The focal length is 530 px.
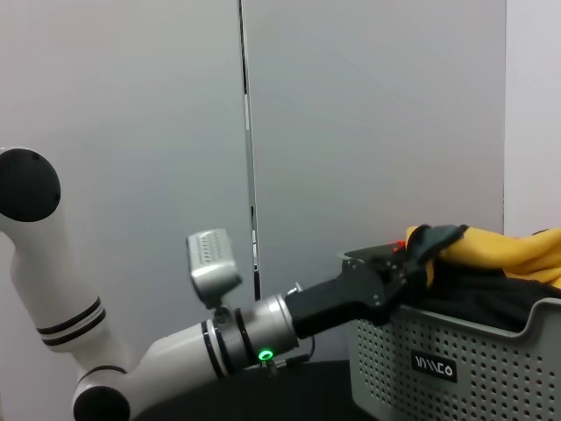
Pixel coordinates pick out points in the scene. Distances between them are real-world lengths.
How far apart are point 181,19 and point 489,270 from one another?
1.578 ft

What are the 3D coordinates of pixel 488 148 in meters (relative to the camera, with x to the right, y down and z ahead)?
(0.300, -0.095, 0.792)

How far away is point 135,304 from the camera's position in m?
0.725

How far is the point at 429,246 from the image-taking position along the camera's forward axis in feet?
1.699

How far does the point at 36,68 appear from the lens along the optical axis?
0.662 metres

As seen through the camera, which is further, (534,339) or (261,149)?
(261,149)

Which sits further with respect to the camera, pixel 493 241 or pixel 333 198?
pixel 333 198

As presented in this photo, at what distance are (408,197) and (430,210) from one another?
1.65 inches

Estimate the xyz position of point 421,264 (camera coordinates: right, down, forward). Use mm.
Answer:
(129, 50, 508)

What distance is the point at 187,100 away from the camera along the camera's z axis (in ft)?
2.296

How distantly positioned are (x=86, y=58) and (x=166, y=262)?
0.281m

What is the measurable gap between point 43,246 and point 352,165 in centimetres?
45.0

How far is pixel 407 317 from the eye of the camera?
0.537 meters

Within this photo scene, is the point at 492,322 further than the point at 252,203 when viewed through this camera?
No

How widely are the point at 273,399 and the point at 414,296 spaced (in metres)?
0.255

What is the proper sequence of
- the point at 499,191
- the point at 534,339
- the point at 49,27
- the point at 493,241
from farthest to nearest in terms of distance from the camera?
the point at 499,191, the point at 49,27, the point at 493,241, the point at 534,339

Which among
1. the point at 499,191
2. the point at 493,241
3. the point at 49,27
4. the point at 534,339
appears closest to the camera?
the point at 534,339

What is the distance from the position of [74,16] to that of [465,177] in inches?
22.71

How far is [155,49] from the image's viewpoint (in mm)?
685

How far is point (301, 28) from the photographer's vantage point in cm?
71.6

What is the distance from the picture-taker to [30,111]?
0.666 metres

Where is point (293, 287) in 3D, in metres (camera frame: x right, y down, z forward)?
(0.010, 0.108, 0.764)

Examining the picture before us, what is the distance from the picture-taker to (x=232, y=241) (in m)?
0.739
